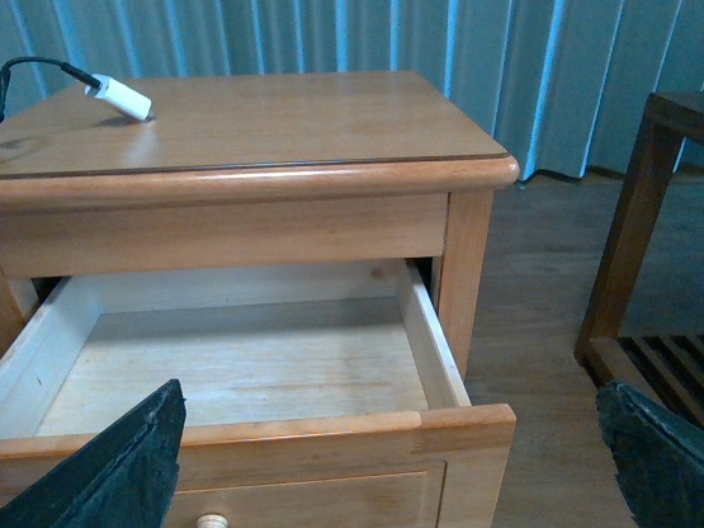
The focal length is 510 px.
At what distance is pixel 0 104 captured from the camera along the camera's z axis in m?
0.40

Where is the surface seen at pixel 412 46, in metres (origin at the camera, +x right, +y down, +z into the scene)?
(0.177, -0.633, 1.487)

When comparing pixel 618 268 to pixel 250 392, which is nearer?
pixel 250 392

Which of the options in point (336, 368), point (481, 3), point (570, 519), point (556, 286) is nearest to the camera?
point (336, 368)

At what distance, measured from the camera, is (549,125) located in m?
1.66

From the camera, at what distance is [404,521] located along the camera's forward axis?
328 millimetres

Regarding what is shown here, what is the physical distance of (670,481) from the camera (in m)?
0.08

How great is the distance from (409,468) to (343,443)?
0.159 ft

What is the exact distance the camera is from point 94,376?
0.47 m

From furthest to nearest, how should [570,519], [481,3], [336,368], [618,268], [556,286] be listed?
[481,3] > [556,286] > [618,268] > [570,519] > [336,368]

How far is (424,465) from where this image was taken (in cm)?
30.1

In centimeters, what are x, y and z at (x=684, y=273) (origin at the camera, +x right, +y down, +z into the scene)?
(79.4, 2.3, 120.9)

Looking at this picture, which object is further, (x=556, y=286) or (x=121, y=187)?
(x=556, y=286)

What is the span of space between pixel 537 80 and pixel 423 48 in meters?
0.36

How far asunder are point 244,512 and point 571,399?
69.9cm

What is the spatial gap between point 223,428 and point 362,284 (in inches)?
11.74

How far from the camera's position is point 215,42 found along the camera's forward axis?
1.40 meters

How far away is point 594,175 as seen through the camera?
69.76 inches

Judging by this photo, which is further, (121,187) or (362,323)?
(362,323)

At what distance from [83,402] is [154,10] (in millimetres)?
1240

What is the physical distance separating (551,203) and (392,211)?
1298 millimetres

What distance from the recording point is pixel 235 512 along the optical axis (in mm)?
306

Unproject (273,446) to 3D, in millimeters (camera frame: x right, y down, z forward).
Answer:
(-44, 103, 280)
